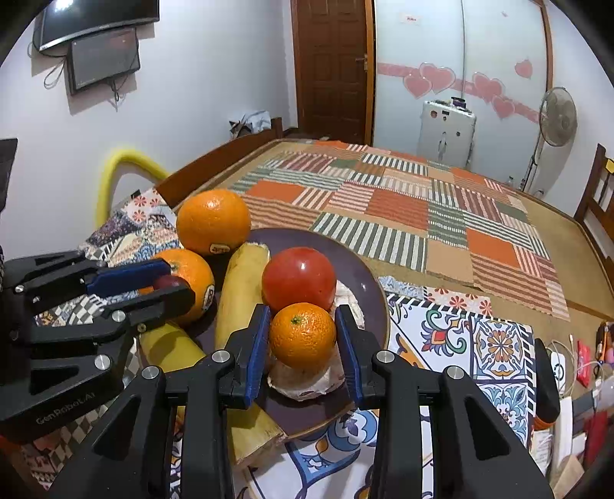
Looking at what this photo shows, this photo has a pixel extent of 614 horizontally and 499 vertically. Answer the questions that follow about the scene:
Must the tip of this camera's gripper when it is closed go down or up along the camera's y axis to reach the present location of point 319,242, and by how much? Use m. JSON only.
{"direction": "up", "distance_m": 0.048}

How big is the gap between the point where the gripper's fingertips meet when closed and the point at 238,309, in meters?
0.041

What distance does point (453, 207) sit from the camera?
2.089ft

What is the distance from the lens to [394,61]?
1225 millimetres

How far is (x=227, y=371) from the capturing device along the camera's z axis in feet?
0.234

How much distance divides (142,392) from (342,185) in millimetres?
761

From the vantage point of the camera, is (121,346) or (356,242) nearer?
(121,346)

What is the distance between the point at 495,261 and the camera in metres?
0.456

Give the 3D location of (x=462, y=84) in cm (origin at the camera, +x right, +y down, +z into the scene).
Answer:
(118.5, -124.5, 108.0)

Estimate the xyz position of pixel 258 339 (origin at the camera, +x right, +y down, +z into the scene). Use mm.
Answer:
(-16, 34, 89)

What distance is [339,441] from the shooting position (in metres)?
0.111

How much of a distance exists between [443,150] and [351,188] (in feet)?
3.311

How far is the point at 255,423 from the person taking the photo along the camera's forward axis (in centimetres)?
7.9

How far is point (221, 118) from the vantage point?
1.516 metres

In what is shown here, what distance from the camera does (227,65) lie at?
1316mm

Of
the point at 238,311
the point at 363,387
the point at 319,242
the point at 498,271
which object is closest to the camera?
the point at 363,387

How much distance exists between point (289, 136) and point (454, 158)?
1.834 meters

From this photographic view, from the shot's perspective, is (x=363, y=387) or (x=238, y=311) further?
(x=238, y=311)

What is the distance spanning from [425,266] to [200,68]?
5.644 feet

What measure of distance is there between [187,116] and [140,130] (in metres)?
0.381

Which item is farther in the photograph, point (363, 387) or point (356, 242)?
point (356, 242)

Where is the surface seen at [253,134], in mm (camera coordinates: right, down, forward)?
(-217, -565, 999)

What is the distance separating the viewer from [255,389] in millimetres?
71

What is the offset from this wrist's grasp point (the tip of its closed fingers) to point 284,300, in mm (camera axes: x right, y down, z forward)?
(-11, -9, 10)

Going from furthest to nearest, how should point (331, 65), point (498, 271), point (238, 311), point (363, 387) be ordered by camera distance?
point (331, 65)
point (498, 271)
point (238, 311)
point (363, 387)

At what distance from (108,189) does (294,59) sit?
88.55 inches

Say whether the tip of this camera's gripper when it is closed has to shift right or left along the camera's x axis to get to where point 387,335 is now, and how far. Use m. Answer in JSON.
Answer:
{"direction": "right", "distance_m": 0.056}
